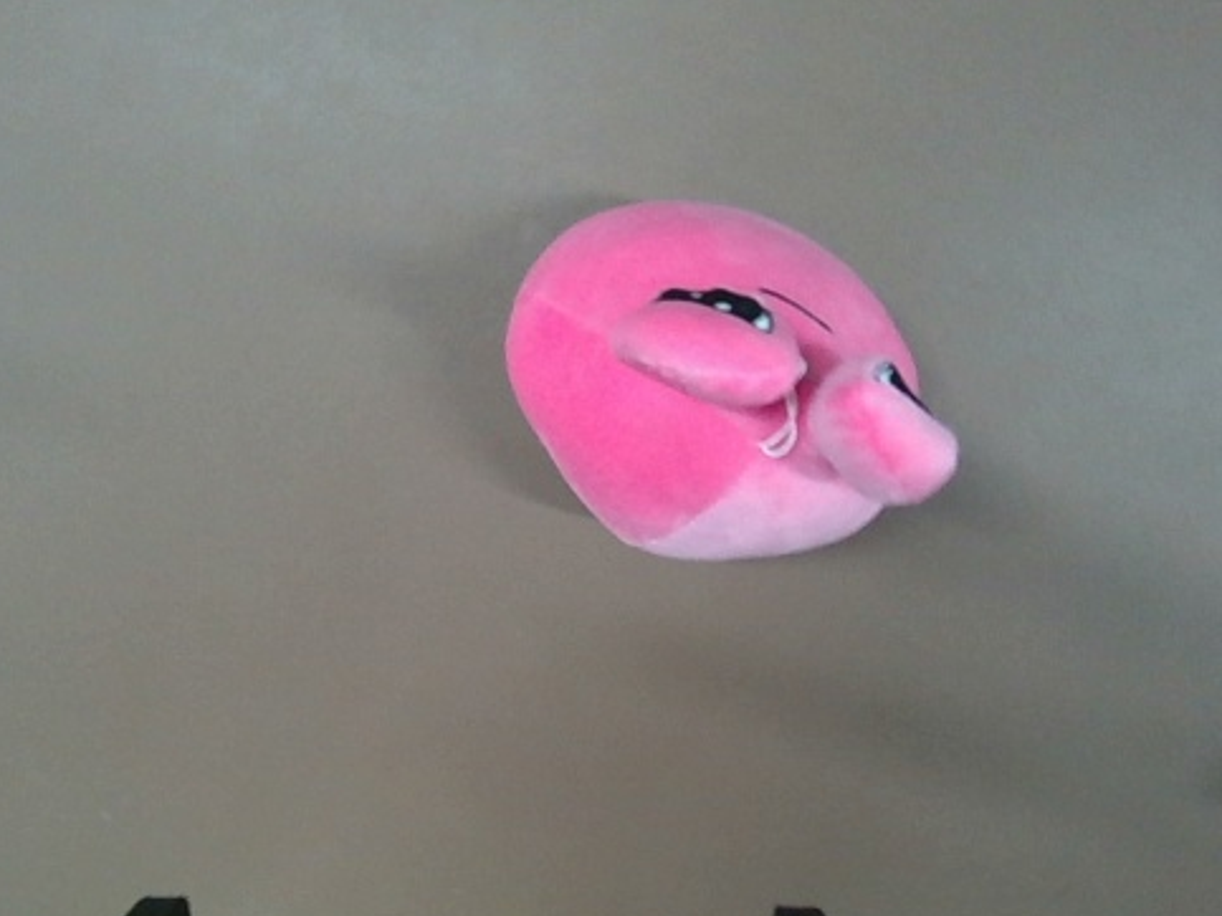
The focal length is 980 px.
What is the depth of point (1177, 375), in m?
0.466
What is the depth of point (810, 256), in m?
0.399
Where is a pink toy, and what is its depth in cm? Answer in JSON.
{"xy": [719, 388], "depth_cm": 31.0}
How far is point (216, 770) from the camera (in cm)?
58.9
